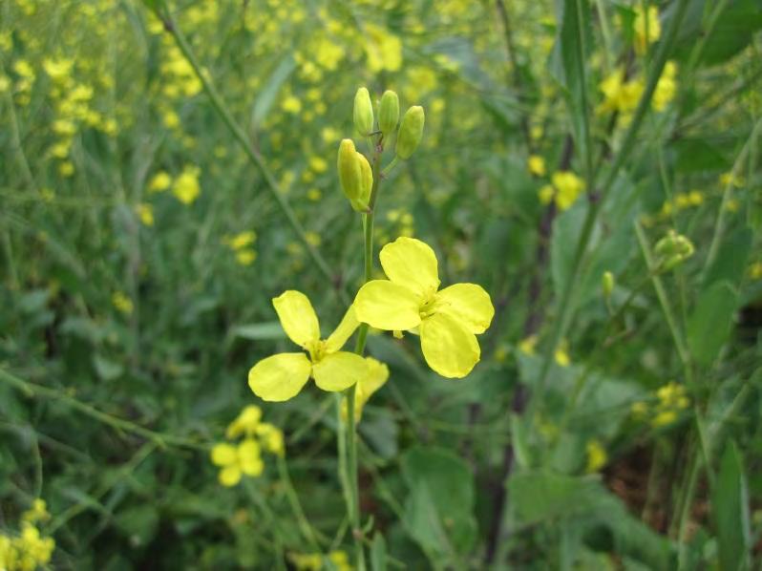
| the flower cluster seen at 246,447 to the plant stem seen at 251,154 dist | 8.4 centimetres |
| the flower cluster seen at 246,447 distance from viewpoint | 26.5 centimetres |
| nearer of the spot at 355,371 and the plant stem seen at 251,154 | the spot at 355,371 |
